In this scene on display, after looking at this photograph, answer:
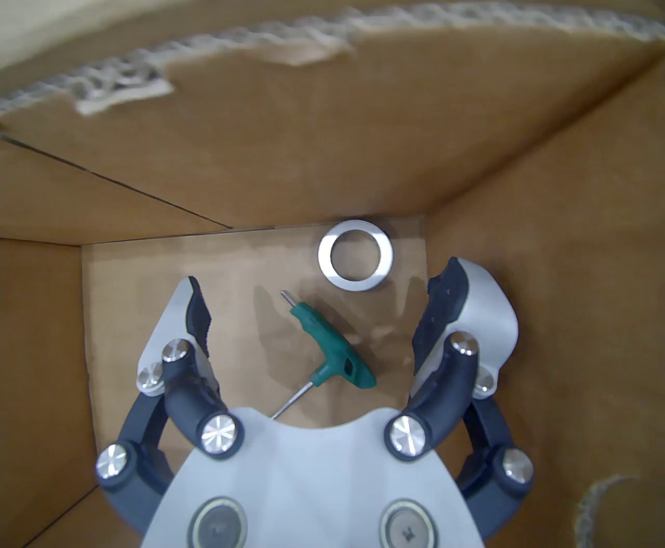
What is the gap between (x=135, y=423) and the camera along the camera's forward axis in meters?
0.069

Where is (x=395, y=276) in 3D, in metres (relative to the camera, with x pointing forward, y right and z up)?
(0.188, 0.052, -0.011)

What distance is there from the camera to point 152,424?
0.070 metres

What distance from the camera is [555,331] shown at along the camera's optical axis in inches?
2.91

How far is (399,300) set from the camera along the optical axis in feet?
0.614

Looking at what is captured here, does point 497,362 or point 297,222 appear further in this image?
point 297,222

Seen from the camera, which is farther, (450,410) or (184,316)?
(184,316)

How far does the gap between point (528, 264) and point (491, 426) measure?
5.6 cm

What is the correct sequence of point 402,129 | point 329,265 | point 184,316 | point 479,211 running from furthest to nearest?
point 329,265
point 479,211
point 184,316
point 402,129

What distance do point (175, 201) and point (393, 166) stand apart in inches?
4.10

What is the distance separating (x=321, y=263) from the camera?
7.03 inches

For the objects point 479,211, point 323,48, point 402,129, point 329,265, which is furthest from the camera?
point 329,265

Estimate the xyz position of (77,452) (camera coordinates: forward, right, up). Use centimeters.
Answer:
(19.6, -22.2, -17.1)

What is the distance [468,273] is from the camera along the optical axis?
0.292 ft

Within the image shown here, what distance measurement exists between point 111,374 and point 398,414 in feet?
0.848

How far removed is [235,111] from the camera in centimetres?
6.1

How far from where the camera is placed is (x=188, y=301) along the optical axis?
10.0 cm

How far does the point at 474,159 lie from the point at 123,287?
0.872 ft

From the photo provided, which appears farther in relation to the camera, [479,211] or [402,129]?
[479,211]

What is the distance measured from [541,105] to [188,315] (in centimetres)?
13.1

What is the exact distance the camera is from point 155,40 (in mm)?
44

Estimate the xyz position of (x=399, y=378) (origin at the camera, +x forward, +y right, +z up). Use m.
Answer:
(0.184, 0.055, -0.088)

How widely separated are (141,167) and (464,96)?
102mm
